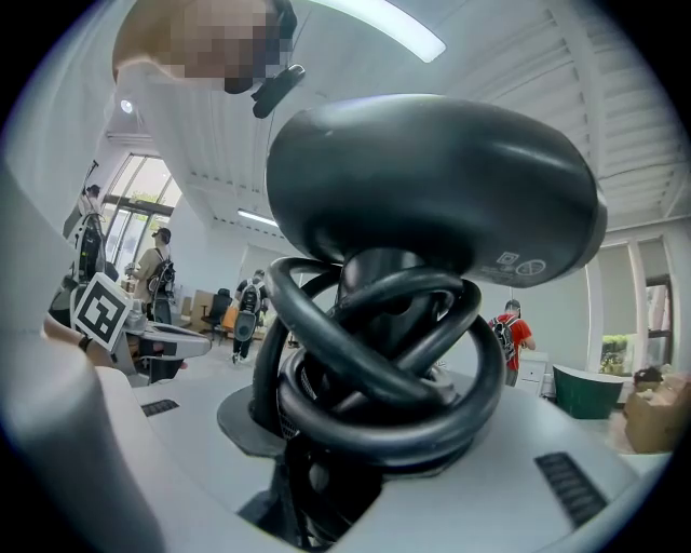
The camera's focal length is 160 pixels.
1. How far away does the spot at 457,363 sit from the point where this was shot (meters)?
It's roughly 2.782 meters from the lens.
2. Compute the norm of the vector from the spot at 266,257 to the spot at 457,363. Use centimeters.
Around 531.2 centimeters, point to point.
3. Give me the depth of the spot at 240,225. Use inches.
Estimated at 148.6 inches.
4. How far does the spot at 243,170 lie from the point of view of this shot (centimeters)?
Around 188.7 centimeters.
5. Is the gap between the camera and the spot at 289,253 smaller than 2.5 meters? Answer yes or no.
No
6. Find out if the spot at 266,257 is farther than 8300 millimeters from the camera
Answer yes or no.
No
